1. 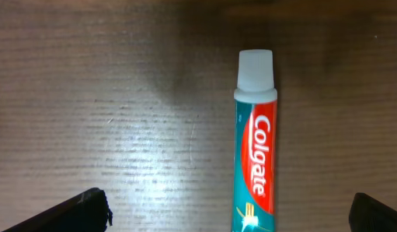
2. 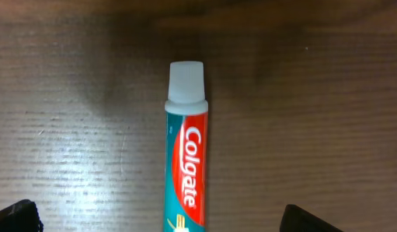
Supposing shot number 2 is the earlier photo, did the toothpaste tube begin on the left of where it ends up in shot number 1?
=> yes
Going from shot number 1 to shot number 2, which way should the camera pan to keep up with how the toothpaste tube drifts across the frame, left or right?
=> left
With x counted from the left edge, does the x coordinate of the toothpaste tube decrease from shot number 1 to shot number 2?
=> yes
